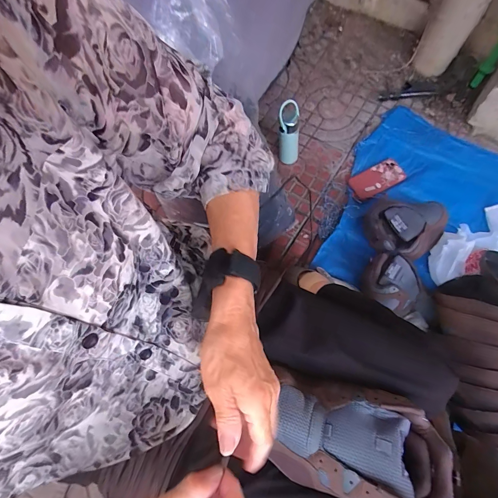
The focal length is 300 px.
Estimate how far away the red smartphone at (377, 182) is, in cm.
86.3
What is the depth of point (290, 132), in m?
0.80
